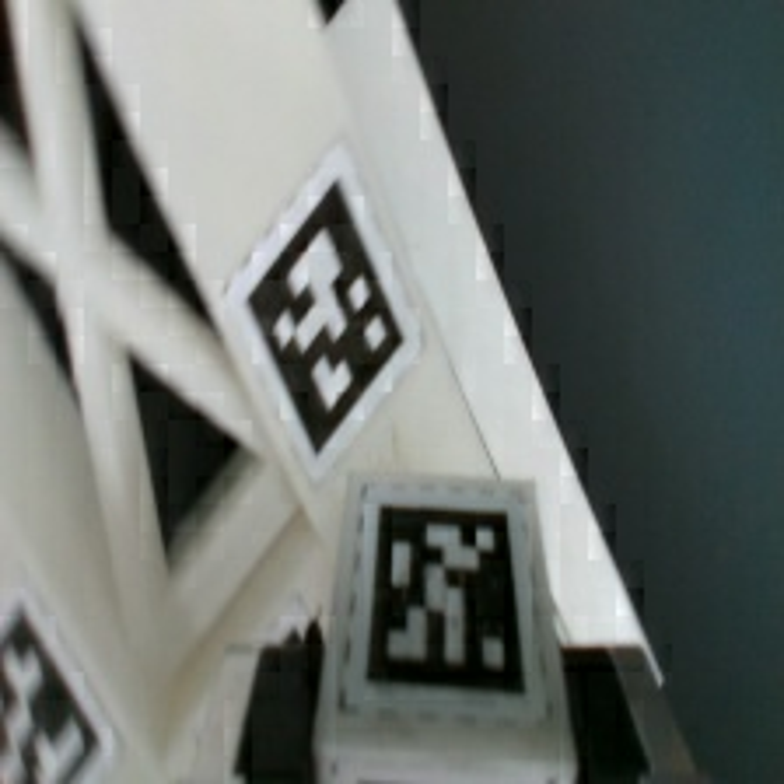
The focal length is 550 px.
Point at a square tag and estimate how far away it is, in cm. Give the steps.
Pixel: (327, 323)
Endpoints: (250, 346), (399, 284)
Size in the image = √((399 − 250)² + (346 − 284)²) = 161 px
Physical size ≈ 3.0 cm
Depth = focal length × physical size ÷ size in the image = 550 × 3.0 ÷ 161 = 10.2 cm
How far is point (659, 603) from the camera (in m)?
0.231
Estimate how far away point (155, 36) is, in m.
0.099
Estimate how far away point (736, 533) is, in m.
0.230
